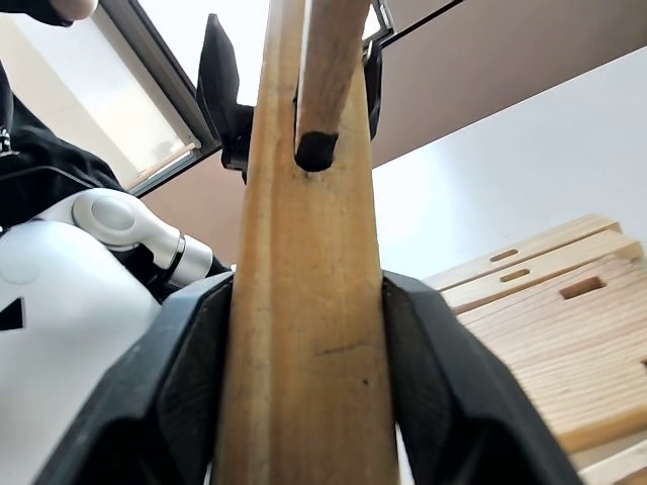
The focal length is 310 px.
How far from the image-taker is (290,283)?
0.275 feet

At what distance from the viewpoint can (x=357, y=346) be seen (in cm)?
7.9

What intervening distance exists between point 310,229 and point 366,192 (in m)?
0.023

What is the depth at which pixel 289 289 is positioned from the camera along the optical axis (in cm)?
8.3

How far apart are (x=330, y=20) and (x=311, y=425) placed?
90 mm

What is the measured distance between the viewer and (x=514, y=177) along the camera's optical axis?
507 millimetres

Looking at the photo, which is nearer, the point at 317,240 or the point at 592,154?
the point at 317,240

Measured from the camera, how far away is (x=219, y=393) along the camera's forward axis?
7.7 centimetres

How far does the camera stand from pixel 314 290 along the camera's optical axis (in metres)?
0.084

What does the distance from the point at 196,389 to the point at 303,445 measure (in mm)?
27

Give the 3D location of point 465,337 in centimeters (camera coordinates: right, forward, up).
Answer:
(3.0, 6.2, -1.6)

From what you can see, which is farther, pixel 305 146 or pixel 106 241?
pixel 106 241

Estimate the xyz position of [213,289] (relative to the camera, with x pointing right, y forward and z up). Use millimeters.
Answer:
(-26, 80, -8)

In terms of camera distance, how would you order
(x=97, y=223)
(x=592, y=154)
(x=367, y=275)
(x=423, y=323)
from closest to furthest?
(x=423, y=323) < (x=367, y=275) < (x=97, y=223) < (x=592, y=154)

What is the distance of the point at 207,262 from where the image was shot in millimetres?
391

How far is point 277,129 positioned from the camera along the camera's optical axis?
0.340 ft

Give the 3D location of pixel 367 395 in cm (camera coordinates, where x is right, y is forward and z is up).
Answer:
(1.3, 7.5, -3.3)

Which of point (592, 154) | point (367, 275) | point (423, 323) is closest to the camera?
point (423, 323)

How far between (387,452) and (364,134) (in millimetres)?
96

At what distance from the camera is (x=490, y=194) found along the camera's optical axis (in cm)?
50.6

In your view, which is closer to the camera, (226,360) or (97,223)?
(226,360)
